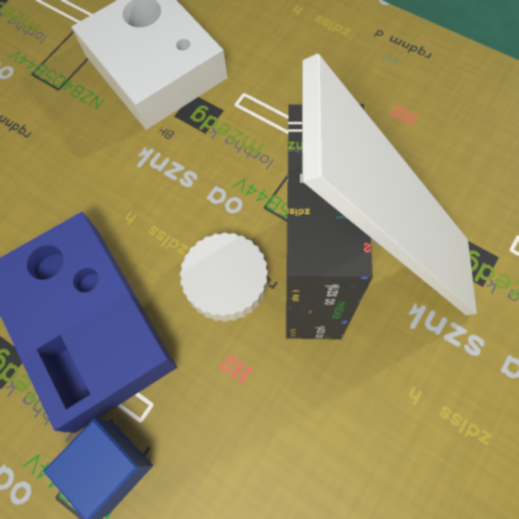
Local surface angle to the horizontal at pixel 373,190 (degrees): 58°
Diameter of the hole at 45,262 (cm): 2.3cm
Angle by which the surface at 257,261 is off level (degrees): 0°
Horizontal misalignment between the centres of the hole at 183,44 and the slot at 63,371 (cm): 24.2cm
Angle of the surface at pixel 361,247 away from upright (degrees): 90°
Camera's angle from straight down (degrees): 21°
